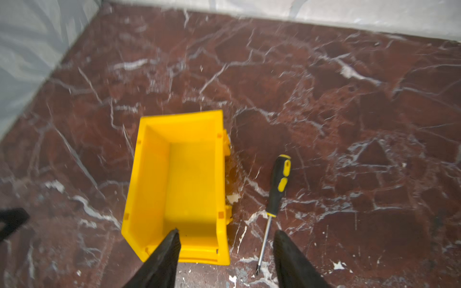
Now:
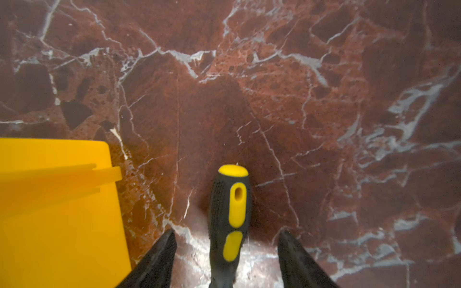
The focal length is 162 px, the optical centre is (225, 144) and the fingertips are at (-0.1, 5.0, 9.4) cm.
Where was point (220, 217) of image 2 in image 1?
[279, 170]
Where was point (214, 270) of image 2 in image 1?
[272, 195]
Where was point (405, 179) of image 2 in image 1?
[354, 176]
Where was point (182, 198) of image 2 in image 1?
[256, 169]
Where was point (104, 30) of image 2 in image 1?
[231, 95]
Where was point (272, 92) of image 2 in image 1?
[301, 133]
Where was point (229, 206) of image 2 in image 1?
[283, 167]
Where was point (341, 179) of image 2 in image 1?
[328, 172]
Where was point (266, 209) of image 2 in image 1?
[295, 180]
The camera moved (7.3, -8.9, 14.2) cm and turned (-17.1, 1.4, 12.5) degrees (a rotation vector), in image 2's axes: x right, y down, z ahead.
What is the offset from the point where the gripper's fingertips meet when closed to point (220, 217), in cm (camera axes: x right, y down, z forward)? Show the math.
Match in image 1: (279, 170)
Lens distortion: small
With the camera's turn undone = (279, 170) rotated by (17.1, -1.4, -12.5) degrees = (274, 110)
Parallax in y = 110 - 217 = -107 px
Pixels from centre = 110 - 144 = -34 px
Depth = (focal length · move down - pixels from centre · move ahead) / parallax = (162 · (-8.9) - (-34) · 14.2) / (-107) = (-1441.8 - (-482.8)) / (-107) = -959 / (-107) = 9.0 cm
Right of the camera ≈ -0.2 cm
Down from the camera ≈ 3.7 cm
Offset = (right, down, depth) - fingertips = (-0.2, 3.7, 9.0) - (-0.1, 5.0, 9.4) = (-0.1, -1.3, -0.4) cm
Between the fingers? maybe
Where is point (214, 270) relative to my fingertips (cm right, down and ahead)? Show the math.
Match in image 1: (272, 195)
Lens distortion: small
With the camera's turn undone = (272, 195) rotated by (17.1, -1.4, -12.5) degrees = (270, 135)
Parallax in y = 135 - 270 = -135 px
Pixels from centre = 135 - 144 = -9 px
Depth = (focal length · move down - pixels from centre · move ahead) / parallax = (162 · (-8.9) - (-9) · 14.2) / (-135) = (-1441.8 - (-127.8)) / (-135) = -1314 / (-135) = 9.7 cm
Right of the camera ≈ -0.6 cm
Down from the camera ≈ 7.0 cm
Offset = (right, down, depth) - fingertips = (-0.6, 7.0, 9.7) - (-0.1, 5.0, 9.4) = (-0.5, 2.0, 0.3) cm
Between the fingers? no
